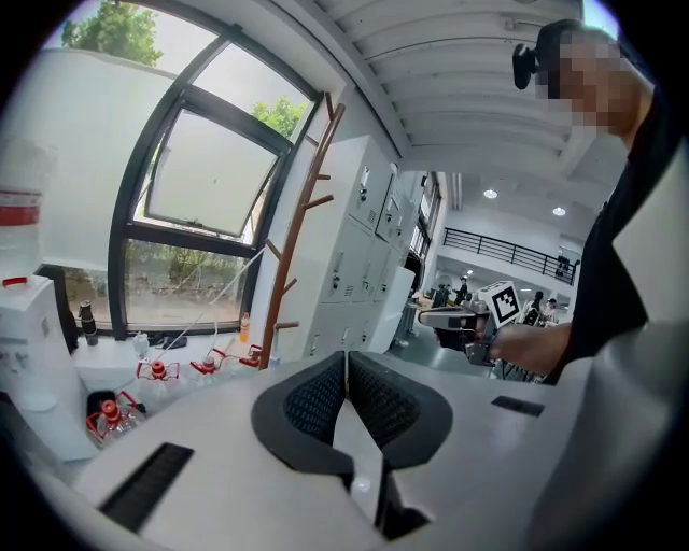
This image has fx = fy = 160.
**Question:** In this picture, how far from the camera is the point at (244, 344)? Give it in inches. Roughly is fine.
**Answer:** Somewhere near 44 inches.

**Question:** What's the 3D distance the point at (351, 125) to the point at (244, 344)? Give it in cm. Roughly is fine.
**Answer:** Close to 209 centimetres.

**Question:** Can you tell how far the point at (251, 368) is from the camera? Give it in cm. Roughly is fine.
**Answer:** Somewhere near 83 centimetres.

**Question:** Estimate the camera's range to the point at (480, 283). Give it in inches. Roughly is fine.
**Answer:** Approximately 211 inches.

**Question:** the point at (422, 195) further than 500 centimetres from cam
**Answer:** no

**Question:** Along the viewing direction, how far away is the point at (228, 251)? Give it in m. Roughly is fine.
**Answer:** Looks like 1.02 metres.

